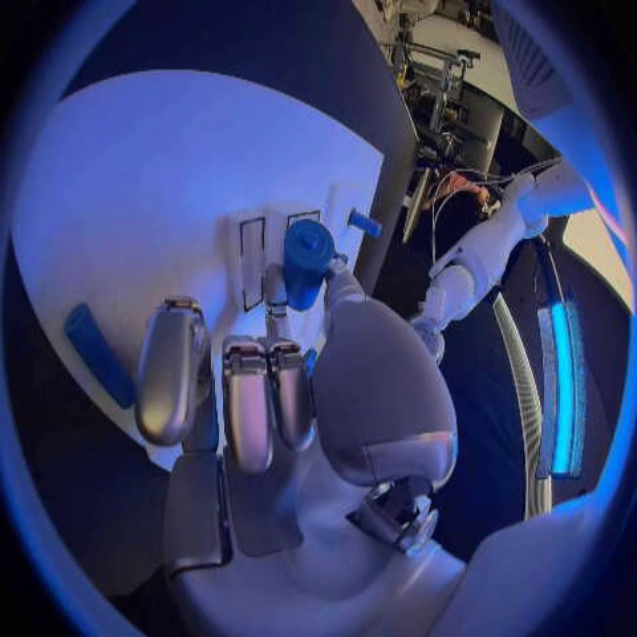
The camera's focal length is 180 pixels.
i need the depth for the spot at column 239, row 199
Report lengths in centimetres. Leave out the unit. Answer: 9.3
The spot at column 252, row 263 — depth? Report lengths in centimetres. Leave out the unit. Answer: 11.2
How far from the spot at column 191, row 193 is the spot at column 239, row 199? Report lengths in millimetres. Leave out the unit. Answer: 31
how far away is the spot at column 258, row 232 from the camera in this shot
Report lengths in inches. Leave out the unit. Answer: 4.1
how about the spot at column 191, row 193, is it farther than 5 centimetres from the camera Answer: yep
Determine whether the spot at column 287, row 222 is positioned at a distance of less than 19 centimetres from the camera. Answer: yep
